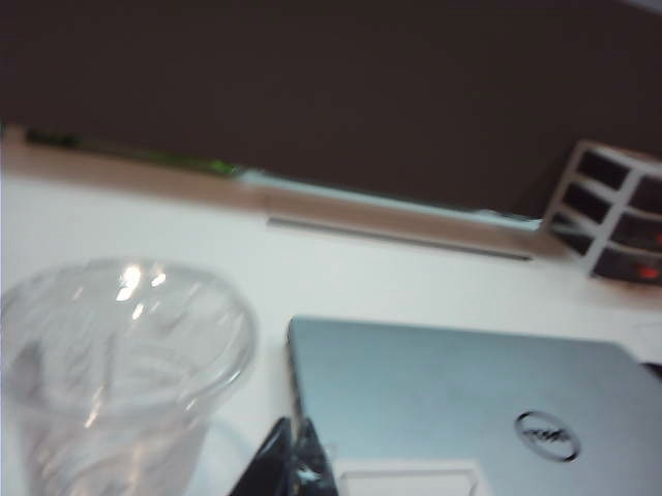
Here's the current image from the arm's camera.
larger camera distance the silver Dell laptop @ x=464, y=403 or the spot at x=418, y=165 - The spot at x=418, y=165
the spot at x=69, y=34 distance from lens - 0.539 meters
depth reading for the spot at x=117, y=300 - 0.185 meters
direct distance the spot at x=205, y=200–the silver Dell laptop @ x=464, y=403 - 0.387 meters
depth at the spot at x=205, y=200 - 0.566 meters
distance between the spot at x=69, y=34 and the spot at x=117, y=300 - 0.495 meters
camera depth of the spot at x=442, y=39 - 0.600 meters
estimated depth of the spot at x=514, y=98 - 0.652 meters
